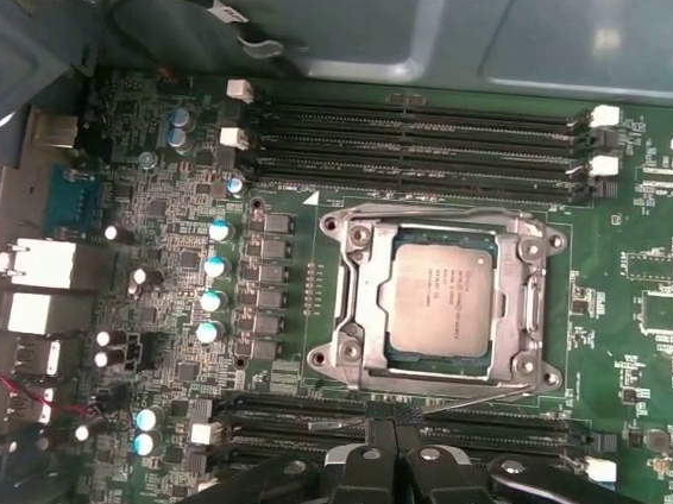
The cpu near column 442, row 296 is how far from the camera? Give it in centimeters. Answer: 18.9 centimeters
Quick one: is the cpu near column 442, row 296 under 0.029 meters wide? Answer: nope
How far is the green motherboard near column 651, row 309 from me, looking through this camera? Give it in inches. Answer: 7.7 inches
